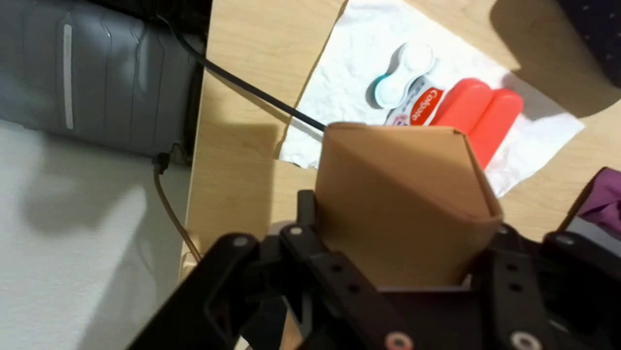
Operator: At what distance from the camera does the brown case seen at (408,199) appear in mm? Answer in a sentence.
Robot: The distance between the lens and the brown case seen at (408,199) is 125 millimeters.
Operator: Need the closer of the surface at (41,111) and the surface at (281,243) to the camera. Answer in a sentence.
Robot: Between the surface at (41,111) and the surface at (281,243), the lens is nearest to the surface at (281,243).
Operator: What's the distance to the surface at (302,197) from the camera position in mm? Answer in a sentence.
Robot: Looking through the camera, the surface at (302,197) is about 153 millimeters away.
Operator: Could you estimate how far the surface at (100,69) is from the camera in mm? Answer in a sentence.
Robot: The surface at (100,69) sits 834 millimeters from the camera.
